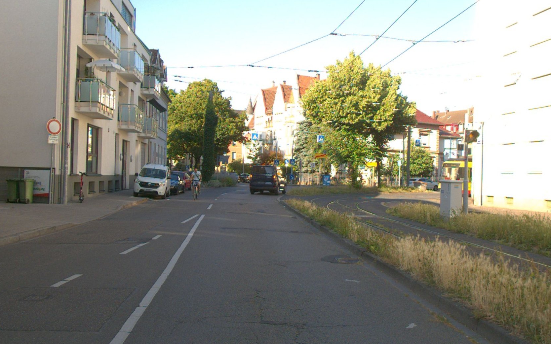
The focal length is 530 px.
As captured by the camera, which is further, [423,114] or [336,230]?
[423,114]

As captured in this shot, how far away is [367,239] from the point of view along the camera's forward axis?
419 inches

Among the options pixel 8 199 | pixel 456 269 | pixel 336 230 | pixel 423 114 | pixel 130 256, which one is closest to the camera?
pixel 456 269

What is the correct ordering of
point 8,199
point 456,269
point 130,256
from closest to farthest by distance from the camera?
point 456,269
point 130,256
point 8,199

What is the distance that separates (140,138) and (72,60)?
16.8 m

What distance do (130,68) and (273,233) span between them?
67.7 feet

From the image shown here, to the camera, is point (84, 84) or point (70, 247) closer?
point (70, 247)

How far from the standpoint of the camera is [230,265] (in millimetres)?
9142

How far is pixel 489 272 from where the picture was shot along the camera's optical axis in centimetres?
610

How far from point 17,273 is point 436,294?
614 centimetres

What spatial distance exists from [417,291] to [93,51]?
72.5 ft

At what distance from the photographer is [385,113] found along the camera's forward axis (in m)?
47.0

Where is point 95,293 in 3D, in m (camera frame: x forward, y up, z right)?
(6.75, -1.47, -2.27)

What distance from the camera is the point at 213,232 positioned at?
45.1 feet

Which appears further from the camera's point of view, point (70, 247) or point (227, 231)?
point (227, 231)

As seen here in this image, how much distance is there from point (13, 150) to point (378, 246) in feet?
56.0

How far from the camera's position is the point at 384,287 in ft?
24.8

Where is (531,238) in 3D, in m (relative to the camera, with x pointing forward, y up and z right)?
(12.02, -1.44, 5.78)

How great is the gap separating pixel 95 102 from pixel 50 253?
47.8 ft

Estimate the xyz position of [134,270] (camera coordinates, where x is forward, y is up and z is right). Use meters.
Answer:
(8.46, -1.50, -2.24)

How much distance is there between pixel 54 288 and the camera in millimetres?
7065

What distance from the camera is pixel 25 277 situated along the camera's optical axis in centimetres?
786

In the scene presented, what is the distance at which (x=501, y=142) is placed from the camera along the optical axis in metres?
28.8
